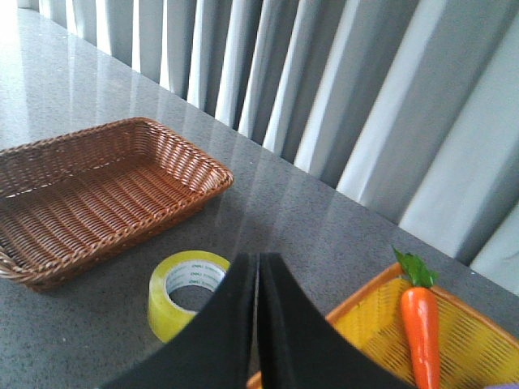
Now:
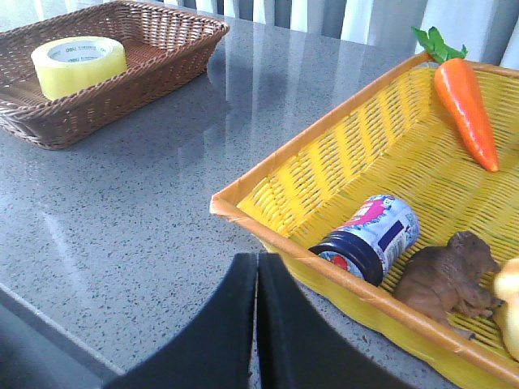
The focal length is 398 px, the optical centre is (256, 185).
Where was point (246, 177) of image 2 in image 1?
out of view
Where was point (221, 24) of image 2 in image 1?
[227, 175]
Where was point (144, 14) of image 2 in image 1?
[162, 137]
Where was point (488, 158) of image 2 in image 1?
out of view
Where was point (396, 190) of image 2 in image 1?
out of view
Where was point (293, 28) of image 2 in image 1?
[296, 165]
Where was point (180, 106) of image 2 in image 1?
[168, 253]
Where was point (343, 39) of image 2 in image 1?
[338, 190]
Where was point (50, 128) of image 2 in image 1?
[40, 282]
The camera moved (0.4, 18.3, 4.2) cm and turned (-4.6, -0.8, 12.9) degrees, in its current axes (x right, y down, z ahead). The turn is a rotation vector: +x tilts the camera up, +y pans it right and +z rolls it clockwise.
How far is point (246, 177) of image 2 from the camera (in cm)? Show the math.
In image 1: out of view, so can't triangulate
Depth by eye ≈ 29.0 cm
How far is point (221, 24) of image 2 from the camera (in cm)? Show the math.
In image 1: (227, 175)
Lens distortion: small
Corrected for the turn = (227, 175) rotated by (4.6, 0.8, -12.9) degrees = (227, 149)
Parallax in y = 149 − 24 = 125 px
Pixels from centre = 149 − 185 = -36 px
Depth = (focal length × move down − pixels from centre × move ahead) / parallax = (398 × 18.3 − (-36) × 4.2) / 125 = (7283.4 − (-151.2)) / 125 = 7434.6 / 125 = 59.5 cm
